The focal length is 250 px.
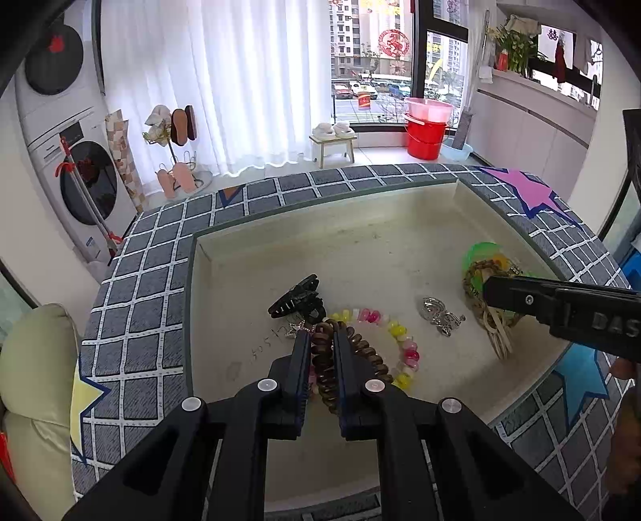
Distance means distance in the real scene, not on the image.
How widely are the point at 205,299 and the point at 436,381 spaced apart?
0.574 ft

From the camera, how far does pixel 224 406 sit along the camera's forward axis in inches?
2.78

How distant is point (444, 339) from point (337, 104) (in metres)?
1.890

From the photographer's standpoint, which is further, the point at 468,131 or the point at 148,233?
the point at 468,131

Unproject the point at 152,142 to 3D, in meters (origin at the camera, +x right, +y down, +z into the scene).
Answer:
(-1.128, -0.867, 1.167)

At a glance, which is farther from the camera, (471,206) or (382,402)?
(471,206)

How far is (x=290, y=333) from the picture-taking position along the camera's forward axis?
0.530 ft

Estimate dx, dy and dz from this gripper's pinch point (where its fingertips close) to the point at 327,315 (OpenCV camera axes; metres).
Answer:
(0.004, -0.006, 0.041)

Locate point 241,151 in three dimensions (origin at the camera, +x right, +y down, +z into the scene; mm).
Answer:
(-572, -863, 1521)

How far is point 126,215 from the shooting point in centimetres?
119.8

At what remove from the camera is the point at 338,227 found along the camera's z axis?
0.230 m

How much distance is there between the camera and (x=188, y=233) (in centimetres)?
25.2

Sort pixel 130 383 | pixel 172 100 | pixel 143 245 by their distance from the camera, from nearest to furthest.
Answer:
pixel 130 383, pixel 143 245, pixel 172 100

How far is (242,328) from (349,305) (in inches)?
3.10

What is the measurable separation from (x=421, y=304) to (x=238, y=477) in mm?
162

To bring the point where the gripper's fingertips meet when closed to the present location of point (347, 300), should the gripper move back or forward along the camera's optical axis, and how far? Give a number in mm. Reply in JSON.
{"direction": "forward", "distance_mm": 48}

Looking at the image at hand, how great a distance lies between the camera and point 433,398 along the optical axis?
126 millimetres

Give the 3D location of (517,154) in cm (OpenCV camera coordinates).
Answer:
(136.4, -83.7, 117.6)

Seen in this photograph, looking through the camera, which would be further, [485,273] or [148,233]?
[148,233]

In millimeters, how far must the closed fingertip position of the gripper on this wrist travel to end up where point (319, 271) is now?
78

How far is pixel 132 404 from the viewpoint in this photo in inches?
4.93

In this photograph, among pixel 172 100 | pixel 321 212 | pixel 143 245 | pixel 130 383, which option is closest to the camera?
pixel 130 383

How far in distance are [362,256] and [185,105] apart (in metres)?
1.734

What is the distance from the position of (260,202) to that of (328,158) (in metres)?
1.542

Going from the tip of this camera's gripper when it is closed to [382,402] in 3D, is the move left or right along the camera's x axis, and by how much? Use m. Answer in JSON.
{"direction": "right", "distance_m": 0.019}

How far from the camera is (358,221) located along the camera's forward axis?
0.765ft

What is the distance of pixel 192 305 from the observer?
153 mm
